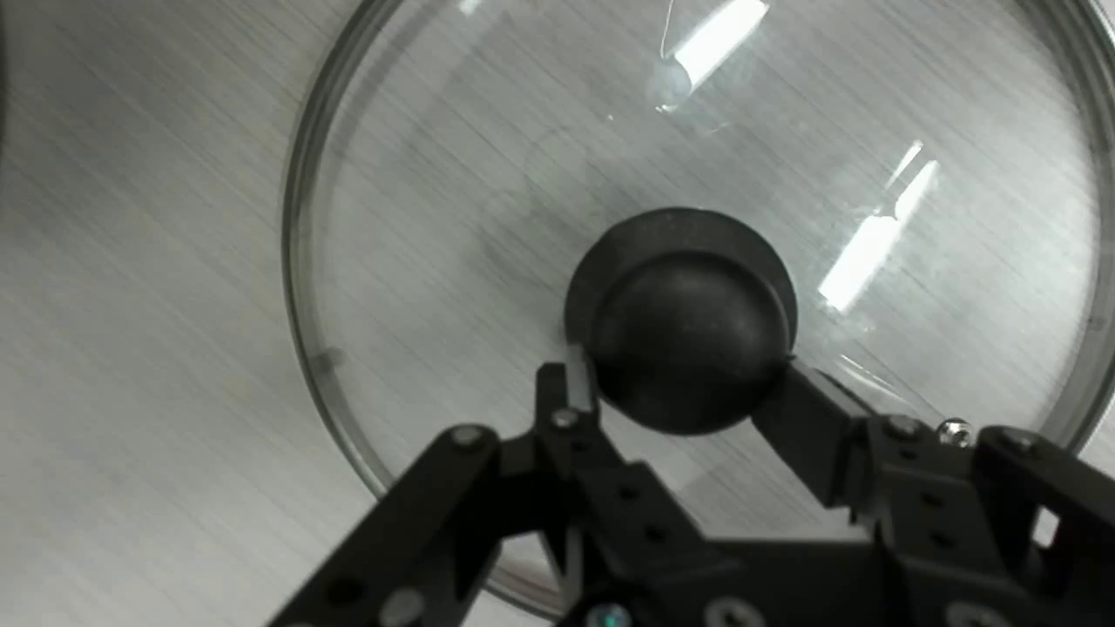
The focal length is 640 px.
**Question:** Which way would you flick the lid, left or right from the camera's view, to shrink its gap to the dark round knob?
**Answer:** Left

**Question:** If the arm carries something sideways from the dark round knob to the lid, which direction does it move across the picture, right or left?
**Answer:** Right

